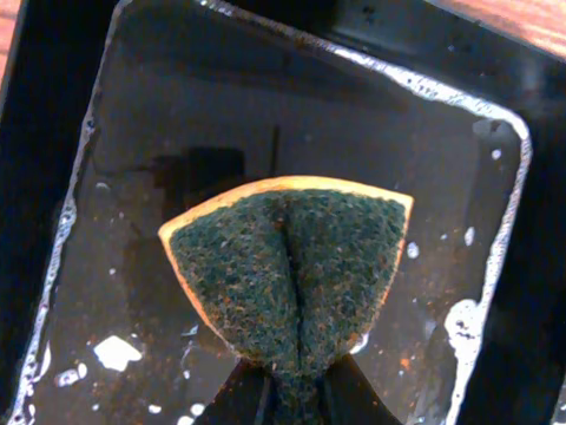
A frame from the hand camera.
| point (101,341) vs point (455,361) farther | Point (455,361). |
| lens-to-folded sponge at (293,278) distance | 79mm. |
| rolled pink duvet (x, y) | Not in this picture. |
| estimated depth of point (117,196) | 132mm. |
